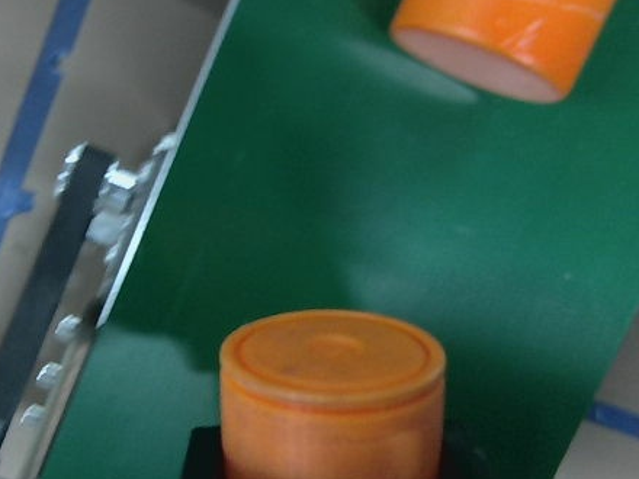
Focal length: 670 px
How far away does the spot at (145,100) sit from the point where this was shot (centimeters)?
24.1 centimeters.

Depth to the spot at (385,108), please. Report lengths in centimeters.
18.6 centimeters.

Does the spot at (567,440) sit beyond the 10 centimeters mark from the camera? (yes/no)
Yes.

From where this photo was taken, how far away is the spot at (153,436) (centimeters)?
19.2 centimeters.

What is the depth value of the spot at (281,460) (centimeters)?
13.2 centimeters.

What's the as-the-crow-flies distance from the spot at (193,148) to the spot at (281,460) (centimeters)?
8.5 centimeters.

